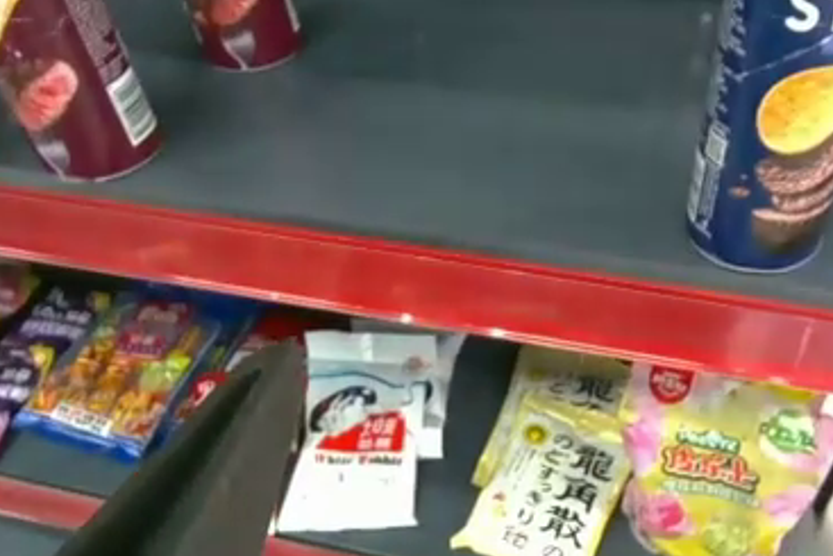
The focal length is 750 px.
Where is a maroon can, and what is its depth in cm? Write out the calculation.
Pixel: (30, 26)
Edge pixels: (2, 96), (112, 23)
Apparent size = √((112 − 2)² + (96 − 23)²) = 132 px
True size ≈ 6.4 cm
Distance = focal length × true size / apparent size = 750 × 6.4 / 132 = 36.4 cm
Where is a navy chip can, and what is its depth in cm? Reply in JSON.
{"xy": [809, 30], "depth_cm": 25.2}
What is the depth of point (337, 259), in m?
0.38
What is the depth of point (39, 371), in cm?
86.1
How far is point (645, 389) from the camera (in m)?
0.62
